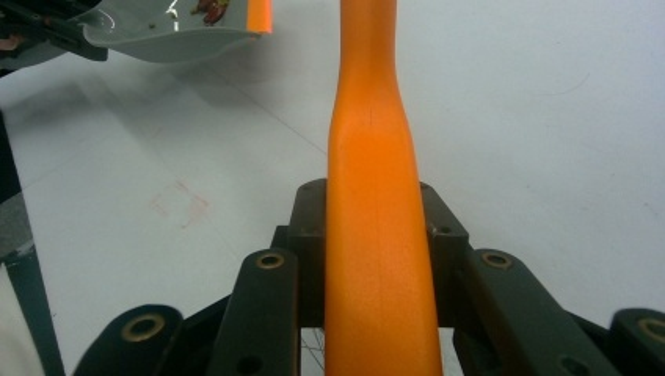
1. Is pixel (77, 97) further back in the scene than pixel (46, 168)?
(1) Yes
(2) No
1
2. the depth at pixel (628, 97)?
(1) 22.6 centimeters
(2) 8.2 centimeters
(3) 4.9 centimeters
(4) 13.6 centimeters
1
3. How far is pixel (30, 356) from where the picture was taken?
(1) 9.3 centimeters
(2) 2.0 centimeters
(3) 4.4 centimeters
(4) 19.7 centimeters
4
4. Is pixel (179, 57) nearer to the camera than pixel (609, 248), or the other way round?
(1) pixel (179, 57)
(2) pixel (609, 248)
2
